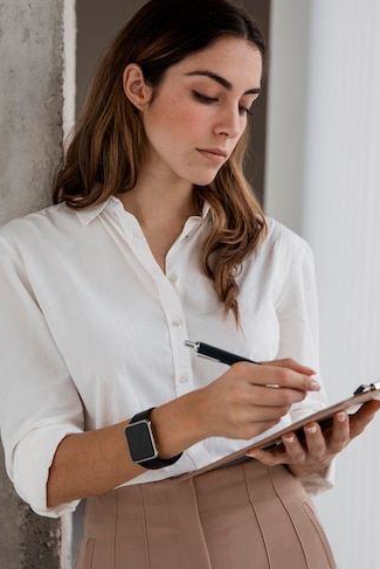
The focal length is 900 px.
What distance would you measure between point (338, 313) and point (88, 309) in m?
1.99

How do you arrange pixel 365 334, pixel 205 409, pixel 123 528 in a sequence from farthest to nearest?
pixel 365 334
pixel 123 528
pixel 205 409

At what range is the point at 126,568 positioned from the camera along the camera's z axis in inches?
56.2

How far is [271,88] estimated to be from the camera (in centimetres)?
415

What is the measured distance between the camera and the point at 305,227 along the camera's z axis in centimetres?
411

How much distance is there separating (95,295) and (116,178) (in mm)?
246

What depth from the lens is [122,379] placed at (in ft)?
4.92

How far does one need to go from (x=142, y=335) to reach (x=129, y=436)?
0.24 m

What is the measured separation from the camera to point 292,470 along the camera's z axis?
63.2 inches

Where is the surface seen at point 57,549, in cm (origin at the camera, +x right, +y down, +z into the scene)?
(-27, 54, 184)

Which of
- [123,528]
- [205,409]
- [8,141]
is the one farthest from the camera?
[8,141]

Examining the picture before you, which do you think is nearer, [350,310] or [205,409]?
[205,409]

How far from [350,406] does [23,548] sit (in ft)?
2.98

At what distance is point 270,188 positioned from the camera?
4193 millimetres

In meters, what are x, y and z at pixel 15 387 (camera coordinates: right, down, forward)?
(-0.28, 0.16, 1.44)

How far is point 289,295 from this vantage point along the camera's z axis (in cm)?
172

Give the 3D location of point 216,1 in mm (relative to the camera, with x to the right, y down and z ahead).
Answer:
(47, -498, 1593)

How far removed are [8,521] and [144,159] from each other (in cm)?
78

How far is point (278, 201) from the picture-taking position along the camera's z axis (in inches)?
166

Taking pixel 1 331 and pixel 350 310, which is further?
pixel 350 310

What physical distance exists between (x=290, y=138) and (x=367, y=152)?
48.5 inches

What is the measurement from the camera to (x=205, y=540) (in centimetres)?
145
